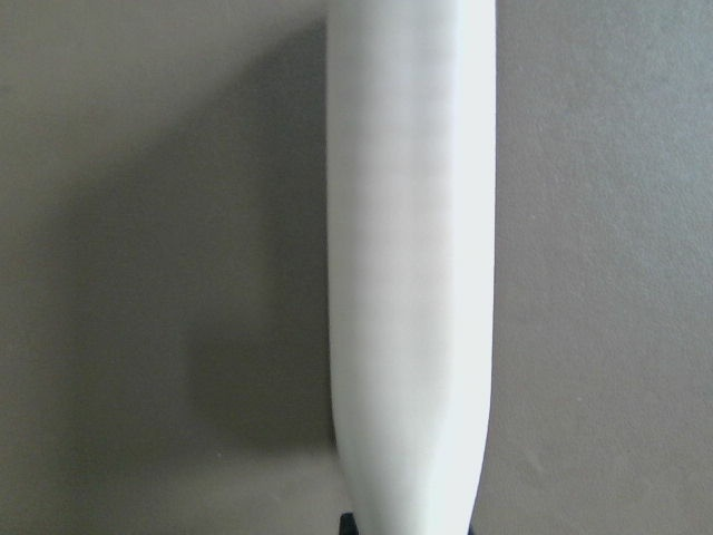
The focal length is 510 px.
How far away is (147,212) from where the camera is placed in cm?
18.4

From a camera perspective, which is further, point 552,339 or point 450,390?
point 552,339

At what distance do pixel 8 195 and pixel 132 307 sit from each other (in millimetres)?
60

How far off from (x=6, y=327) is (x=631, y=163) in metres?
0.230

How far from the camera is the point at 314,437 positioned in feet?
0.607

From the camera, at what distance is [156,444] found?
18.7cm

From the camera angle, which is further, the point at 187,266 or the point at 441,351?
the point at 187,266

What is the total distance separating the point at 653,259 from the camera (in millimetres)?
178

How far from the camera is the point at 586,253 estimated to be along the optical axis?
0.179m

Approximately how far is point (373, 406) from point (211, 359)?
0.075 metres

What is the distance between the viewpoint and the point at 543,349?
0.181 meters

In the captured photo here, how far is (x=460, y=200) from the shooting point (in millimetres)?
138

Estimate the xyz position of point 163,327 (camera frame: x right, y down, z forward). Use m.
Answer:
(-0.070, 0.022, 0.186)

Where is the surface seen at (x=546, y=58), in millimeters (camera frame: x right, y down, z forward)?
(65, -71, 177)

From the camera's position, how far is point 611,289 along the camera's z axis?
0.588 ft

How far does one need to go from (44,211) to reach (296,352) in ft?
0.343

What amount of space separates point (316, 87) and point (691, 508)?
7.83 inches

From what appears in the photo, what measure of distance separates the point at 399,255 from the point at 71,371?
0.133 meters

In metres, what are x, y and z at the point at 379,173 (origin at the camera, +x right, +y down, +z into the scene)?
(0.006, -0.024, 0.136)

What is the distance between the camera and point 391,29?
0.442 feet
